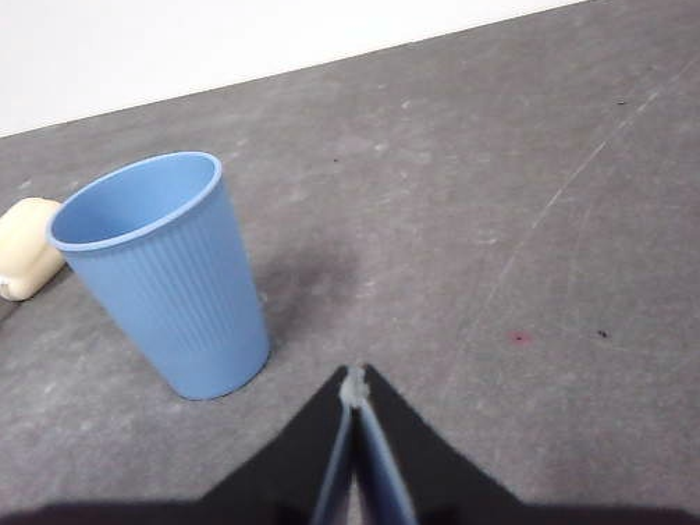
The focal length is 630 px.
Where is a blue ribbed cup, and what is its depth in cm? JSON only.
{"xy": [148, 234], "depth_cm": 25.5}
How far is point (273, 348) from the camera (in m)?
0.34
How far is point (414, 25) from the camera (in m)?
0.71
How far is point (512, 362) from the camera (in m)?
0.28
